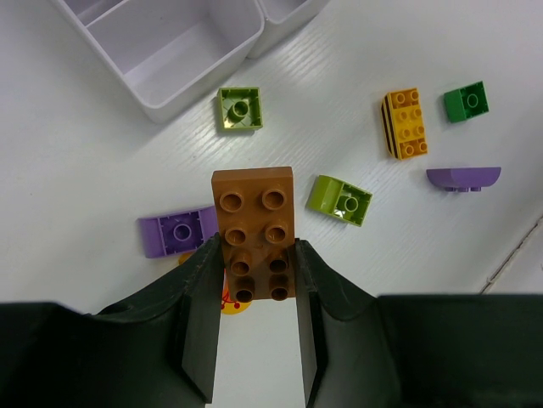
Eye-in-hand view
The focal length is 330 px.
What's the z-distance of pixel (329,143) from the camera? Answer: 12.1 in
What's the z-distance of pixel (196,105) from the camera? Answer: 10.7 in
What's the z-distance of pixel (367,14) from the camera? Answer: 12.2 in
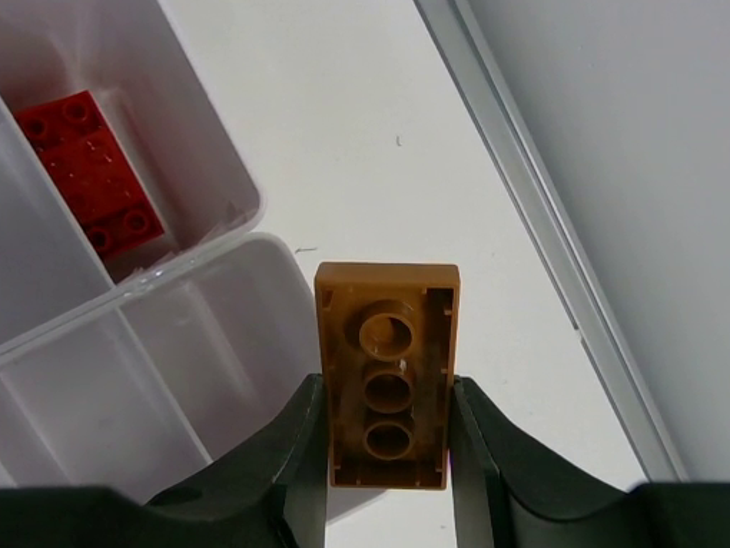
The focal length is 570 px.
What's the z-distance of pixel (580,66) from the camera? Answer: 14.3 in
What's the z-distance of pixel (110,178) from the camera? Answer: 9.2 in
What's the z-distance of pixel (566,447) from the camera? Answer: 15.5 in
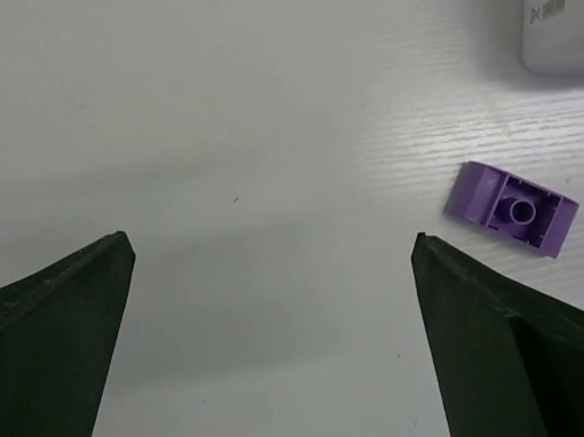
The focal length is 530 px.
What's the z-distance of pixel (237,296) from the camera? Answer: 11.9 in
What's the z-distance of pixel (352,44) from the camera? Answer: 11.3 in
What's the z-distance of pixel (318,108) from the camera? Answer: 11.4 in
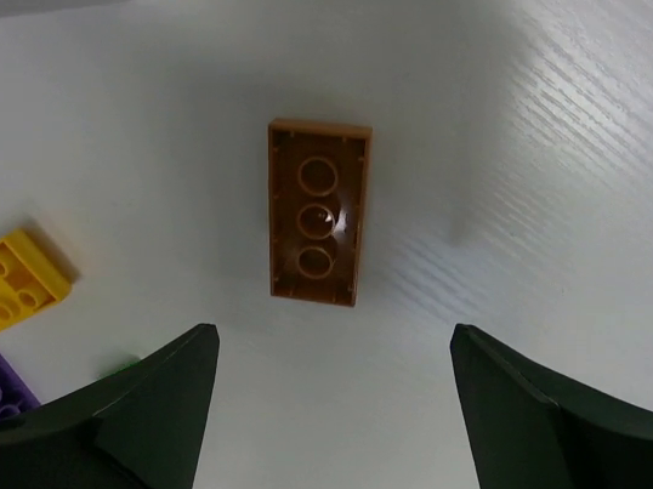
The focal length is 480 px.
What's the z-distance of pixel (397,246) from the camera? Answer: 6.7 in
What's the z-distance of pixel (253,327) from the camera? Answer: 7.9 in
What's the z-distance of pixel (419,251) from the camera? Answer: 6.7 in
